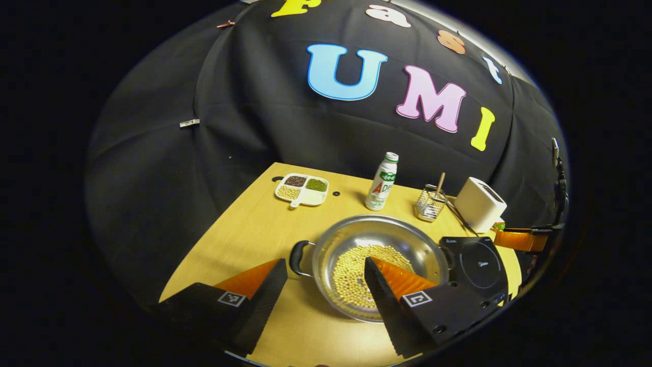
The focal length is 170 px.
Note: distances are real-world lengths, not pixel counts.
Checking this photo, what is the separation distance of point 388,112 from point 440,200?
48.0 centimetres

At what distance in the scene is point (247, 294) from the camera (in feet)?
0.247

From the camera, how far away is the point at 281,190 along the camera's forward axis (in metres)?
0.506

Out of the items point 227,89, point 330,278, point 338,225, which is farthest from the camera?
point 227,89

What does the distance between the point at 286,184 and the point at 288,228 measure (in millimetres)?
198

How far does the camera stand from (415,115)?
0.620 meters

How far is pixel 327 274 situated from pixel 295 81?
0.761 meters

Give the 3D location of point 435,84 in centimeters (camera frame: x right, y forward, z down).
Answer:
(54.2, 50.9, -57.3)

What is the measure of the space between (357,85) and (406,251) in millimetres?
706

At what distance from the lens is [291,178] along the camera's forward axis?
57.4cm

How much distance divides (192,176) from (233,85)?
534 millimetres

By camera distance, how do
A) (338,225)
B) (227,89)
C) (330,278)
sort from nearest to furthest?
(330,278), (338,225), (227,89)

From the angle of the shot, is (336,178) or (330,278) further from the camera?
(336,178)

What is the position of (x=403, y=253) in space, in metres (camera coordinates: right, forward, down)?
(0.187, 0.335, 0.183)

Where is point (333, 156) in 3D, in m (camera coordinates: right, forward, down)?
(0.037, 0.750, -0.164)

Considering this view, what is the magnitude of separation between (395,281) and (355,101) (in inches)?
28.32

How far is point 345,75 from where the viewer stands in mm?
533

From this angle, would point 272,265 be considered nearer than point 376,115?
Yes

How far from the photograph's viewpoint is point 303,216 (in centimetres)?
44.5

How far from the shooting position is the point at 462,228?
46.2 cm

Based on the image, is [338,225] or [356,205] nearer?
[338,225]

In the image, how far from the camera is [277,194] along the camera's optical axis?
1.592 ft

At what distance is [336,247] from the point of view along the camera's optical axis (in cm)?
32.3
